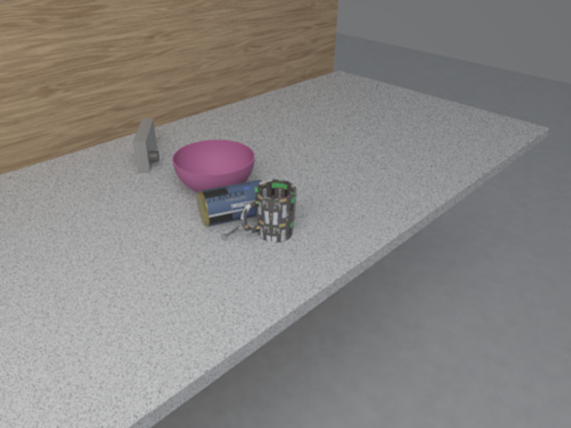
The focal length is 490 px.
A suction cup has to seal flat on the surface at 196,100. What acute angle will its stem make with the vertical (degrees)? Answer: Approximately 90 deg
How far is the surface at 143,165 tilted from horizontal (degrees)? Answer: Approximately 90 deg
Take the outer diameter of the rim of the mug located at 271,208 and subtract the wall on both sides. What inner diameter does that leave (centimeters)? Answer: Approximately 6 cm
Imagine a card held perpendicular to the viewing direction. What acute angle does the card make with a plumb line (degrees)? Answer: Approximately 32 deg
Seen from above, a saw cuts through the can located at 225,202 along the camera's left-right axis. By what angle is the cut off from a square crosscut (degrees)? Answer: Approximately 66 deg
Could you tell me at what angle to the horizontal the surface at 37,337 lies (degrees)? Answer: Approximately 0 deg
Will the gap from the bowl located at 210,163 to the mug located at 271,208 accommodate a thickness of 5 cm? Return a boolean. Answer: True
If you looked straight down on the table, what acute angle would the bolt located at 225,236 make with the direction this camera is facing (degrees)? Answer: Approximately 37 deg
